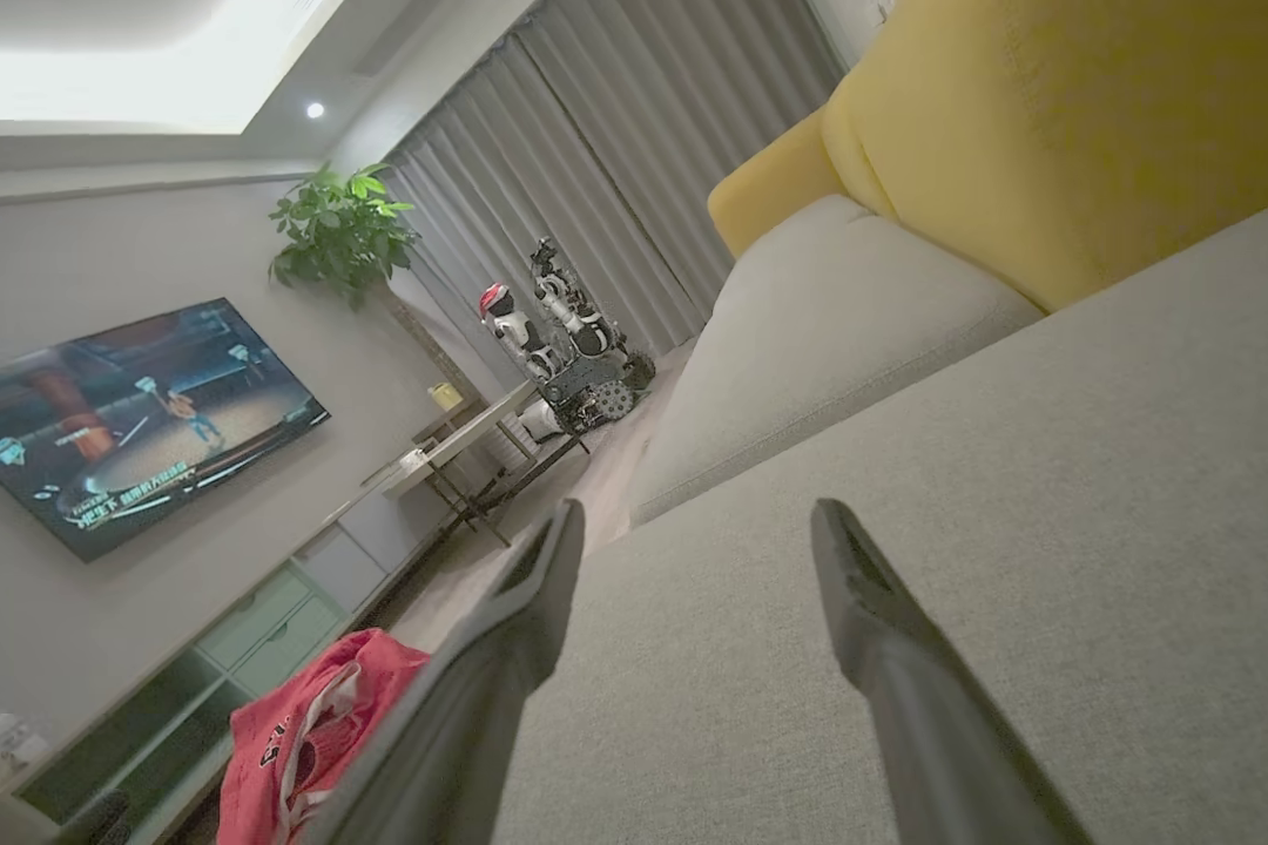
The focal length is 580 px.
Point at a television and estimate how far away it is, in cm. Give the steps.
Position in the image: (128, 412)
Edges: (84, 337), (184, 505)
Size in the image = √((184 - 84)² + (505 - 337)²) = 196 px
True size ≈ 73.9 cm
Depth = focal length · true size / size in the image = 580 · 73.9 / 196 = 218.7 cm
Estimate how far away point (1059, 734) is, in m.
0.192
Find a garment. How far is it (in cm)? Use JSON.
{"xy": [314, 728], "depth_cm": 44.3}
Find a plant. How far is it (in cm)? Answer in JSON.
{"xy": [345, 224], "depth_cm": 313.3}
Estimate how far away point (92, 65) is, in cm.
206.9
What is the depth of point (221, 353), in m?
2.531
